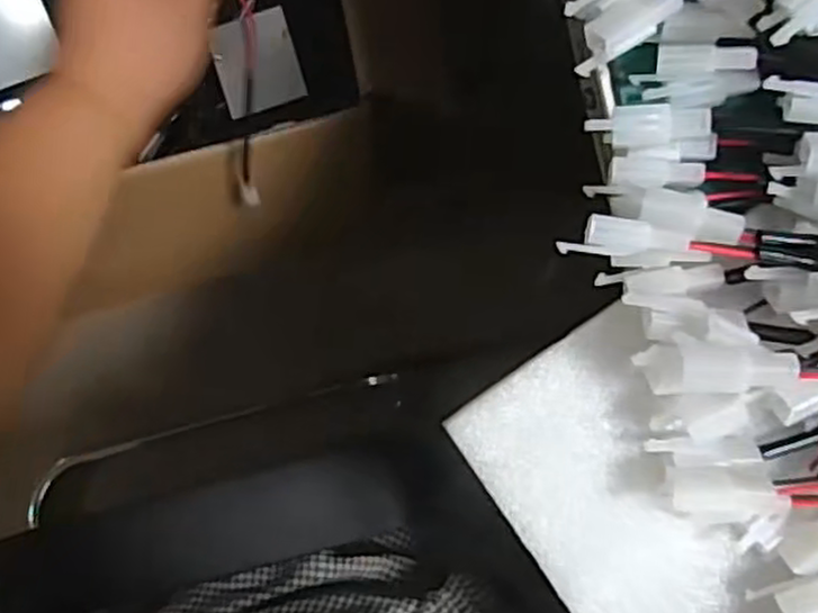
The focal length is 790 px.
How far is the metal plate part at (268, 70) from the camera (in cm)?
60.6
